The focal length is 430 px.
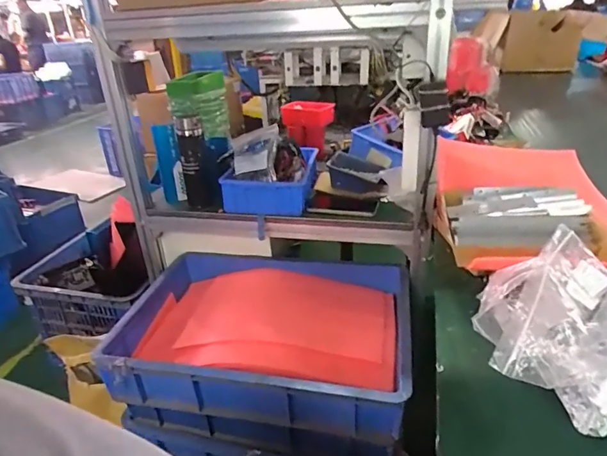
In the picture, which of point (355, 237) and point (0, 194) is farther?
point (0, 194)

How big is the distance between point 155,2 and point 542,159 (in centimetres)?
91.5

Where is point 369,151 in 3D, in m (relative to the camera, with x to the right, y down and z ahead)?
(0.180, -0.208, 1.167)

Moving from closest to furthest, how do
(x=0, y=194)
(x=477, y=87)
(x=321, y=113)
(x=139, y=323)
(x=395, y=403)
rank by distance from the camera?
(x=395, y=403), (x=139, y=323), (x=321, y=113), (x=0, y=194), (x=477, y=87)

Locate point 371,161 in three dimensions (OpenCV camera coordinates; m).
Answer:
(0.187, -0.182, 1.174)

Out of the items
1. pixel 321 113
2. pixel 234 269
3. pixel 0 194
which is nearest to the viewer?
pixel 234 269

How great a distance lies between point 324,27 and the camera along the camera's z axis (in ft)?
2.744

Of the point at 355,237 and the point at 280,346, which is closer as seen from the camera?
the point at 280,346

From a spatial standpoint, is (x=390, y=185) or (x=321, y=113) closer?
(x=390, y=185)

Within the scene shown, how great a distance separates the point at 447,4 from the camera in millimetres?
738

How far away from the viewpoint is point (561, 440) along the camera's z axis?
47.3 cm

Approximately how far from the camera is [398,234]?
0.998m

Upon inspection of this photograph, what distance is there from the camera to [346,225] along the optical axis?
101.6 cm

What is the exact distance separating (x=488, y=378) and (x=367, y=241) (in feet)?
1.672

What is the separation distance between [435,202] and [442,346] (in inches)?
15.27

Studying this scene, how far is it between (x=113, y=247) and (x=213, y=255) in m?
0.488

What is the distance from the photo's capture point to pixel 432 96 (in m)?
0.801

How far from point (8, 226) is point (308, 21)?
1.375 metres

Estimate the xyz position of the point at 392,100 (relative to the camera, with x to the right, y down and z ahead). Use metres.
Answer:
(0.258, -0.371, 1.245)

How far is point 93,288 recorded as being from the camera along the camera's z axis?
1.217m

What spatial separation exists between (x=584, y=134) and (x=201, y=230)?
1.675 meters

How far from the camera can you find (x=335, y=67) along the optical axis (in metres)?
2.705

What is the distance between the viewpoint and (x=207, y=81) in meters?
1.177
